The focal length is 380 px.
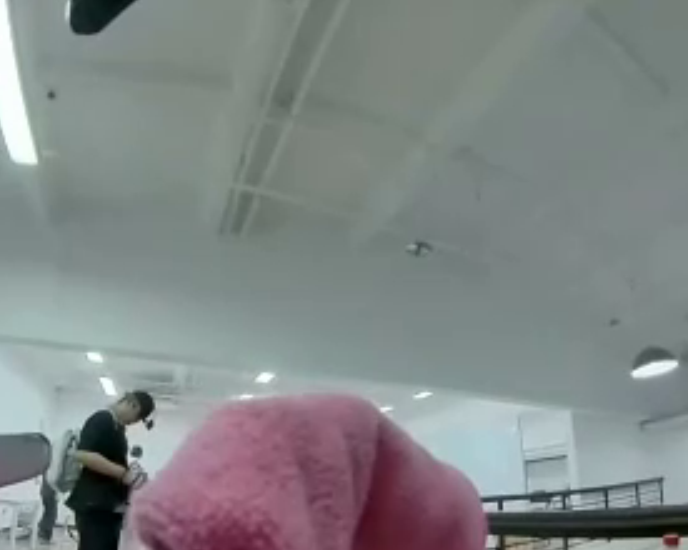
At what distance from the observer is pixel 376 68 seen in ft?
8.105

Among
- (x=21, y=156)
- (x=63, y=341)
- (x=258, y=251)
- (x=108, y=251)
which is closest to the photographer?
(x=21, y=156)

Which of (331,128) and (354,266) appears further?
(354,266)

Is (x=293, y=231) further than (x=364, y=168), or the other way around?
(x=293, y=231)

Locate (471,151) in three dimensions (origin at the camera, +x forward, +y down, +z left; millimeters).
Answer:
(3045, -998, -1001)

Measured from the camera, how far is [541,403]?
14.238 ft

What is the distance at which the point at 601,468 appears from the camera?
473.1cm

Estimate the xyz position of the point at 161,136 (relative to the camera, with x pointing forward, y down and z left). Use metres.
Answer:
(2.579, -1.049, 1.262)

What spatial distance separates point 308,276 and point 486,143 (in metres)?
1.886

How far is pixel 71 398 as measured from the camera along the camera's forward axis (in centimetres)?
536.0

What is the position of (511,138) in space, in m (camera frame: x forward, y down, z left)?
(2.940, -1.092, -1.291)

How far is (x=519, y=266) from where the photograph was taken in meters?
4.357

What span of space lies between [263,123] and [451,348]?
2.847 m

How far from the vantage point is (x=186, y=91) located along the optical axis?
7.675ft

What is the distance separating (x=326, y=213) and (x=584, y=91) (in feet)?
7.496

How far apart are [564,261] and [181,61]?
4.211 m

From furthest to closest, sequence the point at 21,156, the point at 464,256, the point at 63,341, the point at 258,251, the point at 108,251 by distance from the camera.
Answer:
the point at 464,256
the point at 258,251
the point at 108,251
the point at 63,341
the point at 21,156

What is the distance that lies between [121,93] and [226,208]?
4.025 ft

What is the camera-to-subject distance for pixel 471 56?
2399 mm

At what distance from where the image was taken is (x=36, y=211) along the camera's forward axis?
8.825ft

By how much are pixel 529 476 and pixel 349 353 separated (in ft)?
13.475

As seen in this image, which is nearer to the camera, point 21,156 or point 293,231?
point 21,156

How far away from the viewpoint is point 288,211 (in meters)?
3.520
